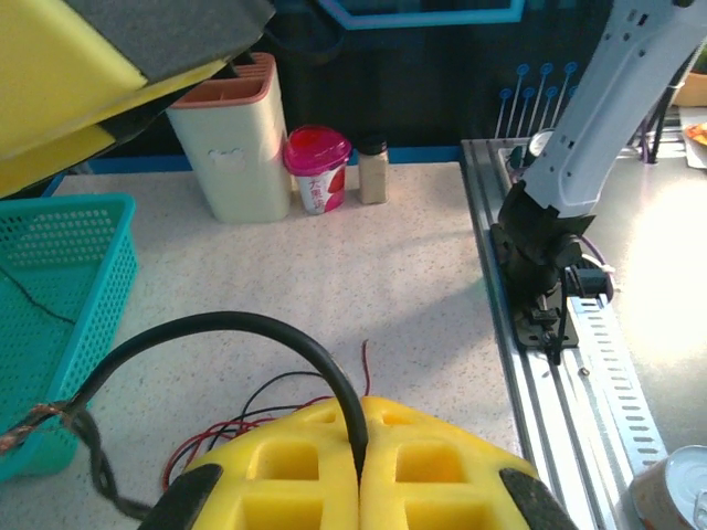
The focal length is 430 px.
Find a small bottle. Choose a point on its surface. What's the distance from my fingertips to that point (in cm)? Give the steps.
Where the fingertips would meet: at (359, 422), depth ≈ 9.3 cm
Small bottle: at (371, 148), depth ≈ 60.3 cm
Ahead = object depth - fingertip depth = 60.3 - 9.3 = 51.0 cm
Right of the fingertips ≈ 2.4 cm
Down from the fingertips ≈ -19.7 cm
Straight-line distance = √(ahead² + right² + down²) = √(51.0² + 2.4² + (-19.7)²) = 54.7 cm
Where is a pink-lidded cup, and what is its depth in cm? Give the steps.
Location: (317, 151)
Edge pixels: (308, 212), (321, 125)
Apparent span = √((321 - 308)² + (212 - 125)²) = 88 px
Real span ≈ 12.8 cm
Distance = focal length · real span / apparent span = 430 · 12.8 / 88 = 62.5 cm
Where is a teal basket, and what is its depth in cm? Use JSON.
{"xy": [67, 251], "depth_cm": 60.1}
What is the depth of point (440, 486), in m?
0.06
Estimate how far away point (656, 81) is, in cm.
32.8
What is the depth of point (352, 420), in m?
0.07
